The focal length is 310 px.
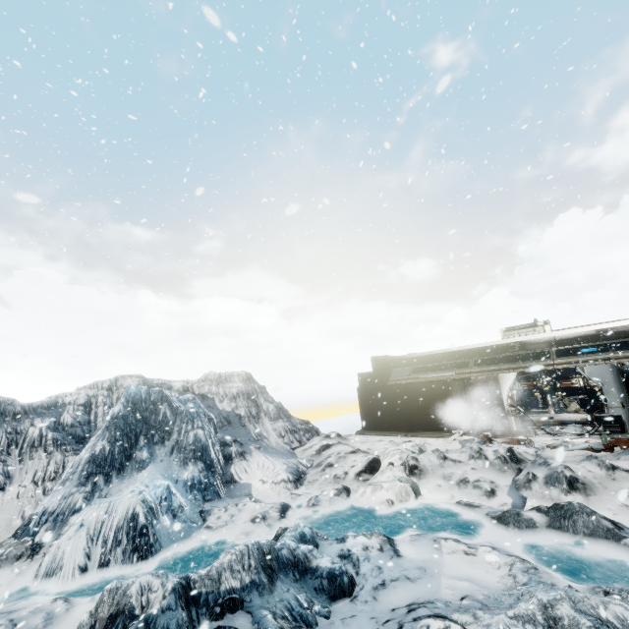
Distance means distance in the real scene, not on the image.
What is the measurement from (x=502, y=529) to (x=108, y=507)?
11.4m

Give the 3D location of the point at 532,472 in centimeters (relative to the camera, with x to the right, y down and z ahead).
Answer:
(701, 508, 1012)

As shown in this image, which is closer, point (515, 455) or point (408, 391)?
point (515, 455)

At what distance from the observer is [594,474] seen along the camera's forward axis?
373 inches

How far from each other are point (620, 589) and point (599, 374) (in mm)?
9374

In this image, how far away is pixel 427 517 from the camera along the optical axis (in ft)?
33.0

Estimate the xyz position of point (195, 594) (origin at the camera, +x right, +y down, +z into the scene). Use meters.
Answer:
(-2.10, 4.91, 5.52)

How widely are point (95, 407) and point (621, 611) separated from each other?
2109 cm

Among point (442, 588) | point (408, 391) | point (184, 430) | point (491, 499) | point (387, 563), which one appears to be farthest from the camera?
point (408, 391)

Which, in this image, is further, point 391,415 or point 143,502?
point 391,415

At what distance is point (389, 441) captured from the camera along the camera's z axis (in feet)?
52.7

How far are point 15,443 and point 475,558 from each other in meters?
18.1

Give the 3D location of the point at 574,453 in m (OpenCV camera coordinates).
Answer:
(9.62, 5.14, 11.63)

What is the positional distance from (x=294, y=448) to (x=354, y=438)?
11.8 feet

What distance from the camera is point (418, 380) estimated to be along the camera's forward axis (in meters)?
18.2

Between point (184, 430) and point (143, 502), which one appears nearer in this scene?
point (143, 502)

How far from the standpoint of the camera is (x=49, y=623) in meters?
6.33

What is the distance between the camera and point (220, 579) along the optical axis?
18.8ft

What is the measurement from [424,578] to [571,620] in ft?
8.58

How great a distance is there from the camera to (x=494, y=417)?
14.9 metres

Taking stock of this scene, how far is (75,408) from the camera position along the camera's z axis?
16.8 meters

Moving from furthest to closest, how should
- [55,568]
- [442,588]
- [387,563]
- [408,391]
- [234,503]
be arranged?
1. [408,391]
2. [234,503]
3. [55,568]
4. [387,563]
5. [442,588]

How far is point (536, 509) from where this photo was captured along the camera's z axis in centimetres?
879
